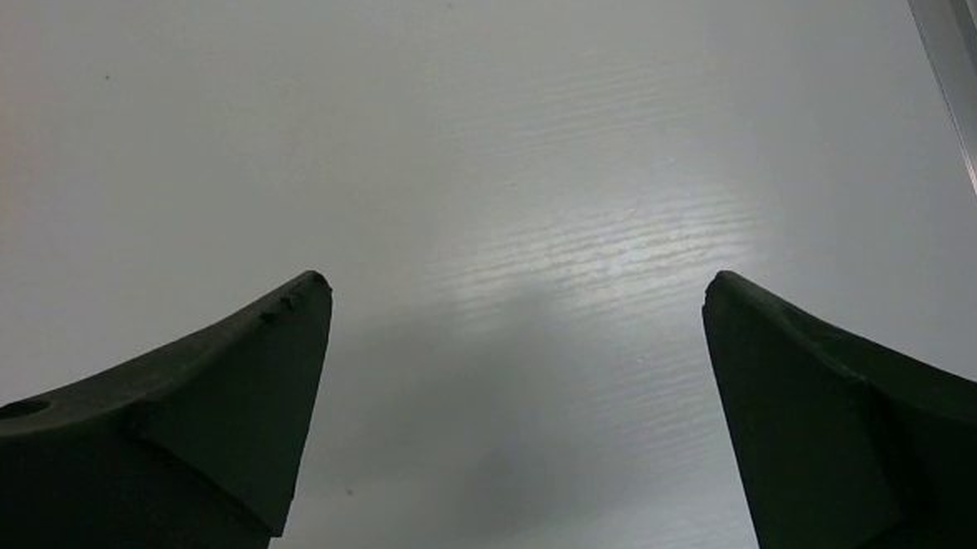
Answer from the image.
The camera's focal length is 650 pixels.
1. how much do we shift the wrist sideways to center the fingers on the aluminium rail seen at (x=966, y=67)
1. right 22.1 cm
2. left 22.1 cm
1
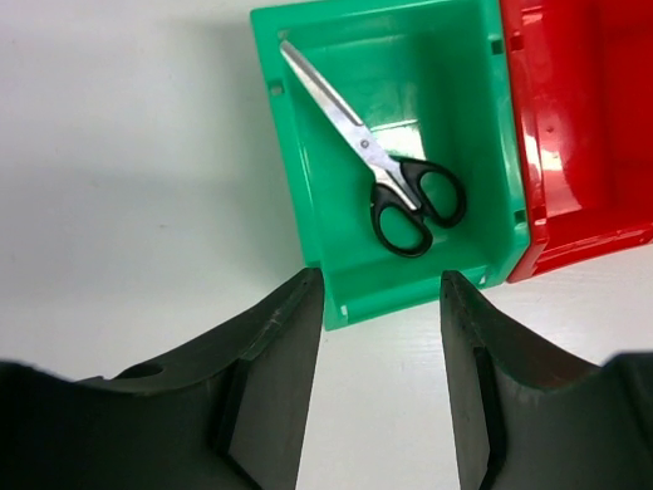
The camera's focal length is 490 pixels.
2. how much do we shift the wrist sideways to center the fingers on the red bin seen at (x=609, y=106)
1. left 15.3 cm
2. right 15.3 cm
2
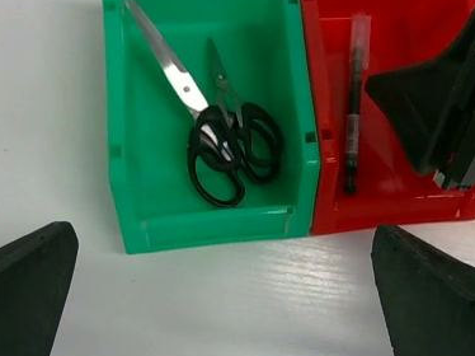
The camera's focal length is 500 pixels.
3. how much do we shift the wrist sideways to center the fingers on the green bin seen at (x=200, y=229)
left 2.0 cm
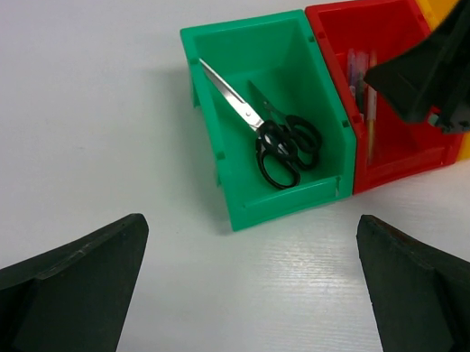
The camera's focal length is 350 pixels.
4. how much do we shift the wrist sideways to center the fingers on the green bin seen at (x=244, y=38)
left 1.2 cm
